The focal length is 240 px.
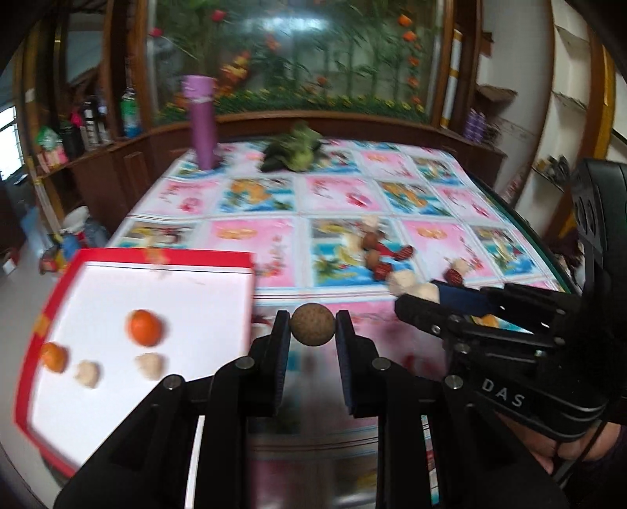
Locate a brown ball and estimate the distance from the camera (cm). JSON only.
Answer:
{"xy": [312, 324], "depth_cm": 10.7}

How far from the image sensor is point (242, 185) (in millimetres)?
412

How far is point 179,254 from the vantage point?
23.6 centimetres

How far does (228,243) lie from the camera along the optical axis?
0.954 feet

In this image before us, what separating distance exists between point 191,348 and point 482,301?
221mm

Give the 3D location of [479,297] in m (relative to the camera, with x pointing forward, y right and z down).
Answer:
(0.119, 0.103, 0.024)

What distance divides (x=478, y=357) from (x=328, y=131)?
1.306m

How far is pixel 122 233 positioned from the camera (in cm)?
28.1

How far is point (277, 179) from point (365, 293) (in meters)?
0.287

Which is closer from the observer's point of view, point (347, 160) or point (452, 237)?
point (452, 237)

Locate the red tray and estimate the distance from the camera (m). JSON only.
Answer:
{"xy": [165, 259], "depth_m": 0.231}

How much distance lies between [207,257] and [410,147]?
611mm

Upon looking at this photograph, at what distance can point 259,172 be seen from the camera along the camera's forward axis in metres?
0.451

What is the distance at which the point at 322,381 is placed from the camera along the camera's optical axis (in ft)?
0.573

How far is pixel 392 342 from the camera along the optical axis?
20.2cm

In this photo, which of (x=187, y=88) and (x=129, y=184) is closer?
(x=187, y=88)

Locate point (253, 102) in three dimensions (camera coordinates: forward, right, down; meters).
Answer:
(1.079, -0.310, -0.843)

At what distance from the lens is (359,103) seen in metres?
1.137

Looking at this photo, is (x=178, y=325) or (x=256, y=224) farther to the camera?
(x=256, y=224)
